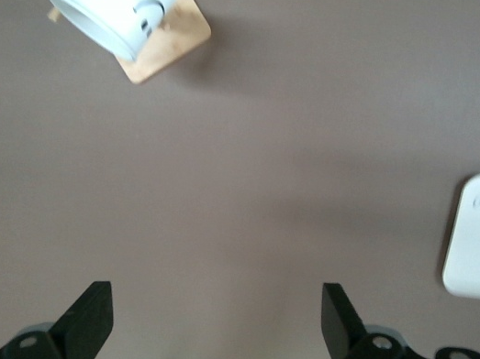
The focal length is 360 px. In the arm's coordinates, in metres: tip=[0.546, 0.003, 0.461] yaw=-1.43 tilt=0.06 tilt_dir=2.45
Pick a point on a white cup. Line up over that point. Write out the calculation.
White cup: at (117, 16)
Spot straight below the gripper: (245, 169)
Offset right in the picture ≈ -0.102 m
Offset up in the picture ≈ 0.178 m
Picture right, in the arm's axes = (cos(yaw), sin(yaw)) = (cos(-1.43), sin(-1.43)) = (0.140, -0.990)
Picture up, in the arm's axes = (-sin(yaw), cos(yaw)) = (0.990, 0.140)
Move = offset right × picture right + offset up × picture up = -0.102 × (0.140, -0.990) + 0.178 × (0.990, 0.140) = (0.162, 0.126) m
Goal = tip + move = (0.546, 0.003) + (0.162, 0.126) = (0.708, 0.129) m
Distance to move = √(0.162² + 0.126²) = 0.205 m
Lined up already (within 0.02 m)? 0.205 ≥ 0.02, so no
